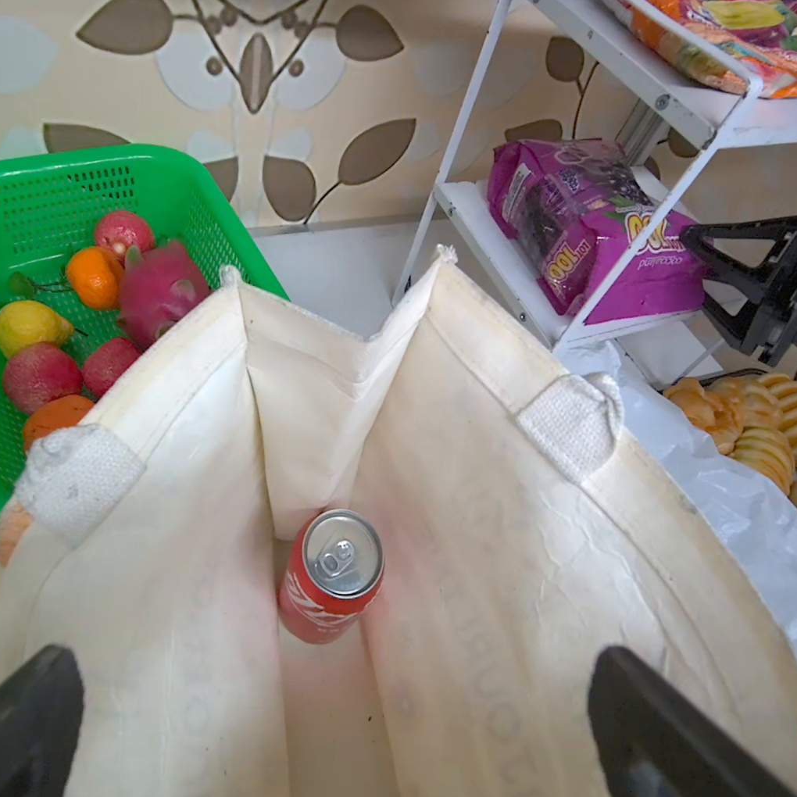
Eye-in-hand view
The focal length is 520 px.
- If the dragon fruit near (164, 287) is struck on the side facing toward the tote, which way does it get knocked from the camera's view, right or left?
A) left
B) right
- A
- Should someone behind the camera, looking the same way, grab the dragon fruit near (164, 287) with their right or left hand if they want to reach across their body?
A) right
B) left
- A
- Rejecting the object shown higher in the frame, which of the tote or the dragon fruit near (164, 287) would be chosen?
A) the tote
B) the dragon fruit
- A
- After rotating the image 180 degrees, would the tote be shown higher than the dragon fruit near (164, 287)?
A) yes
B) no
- A
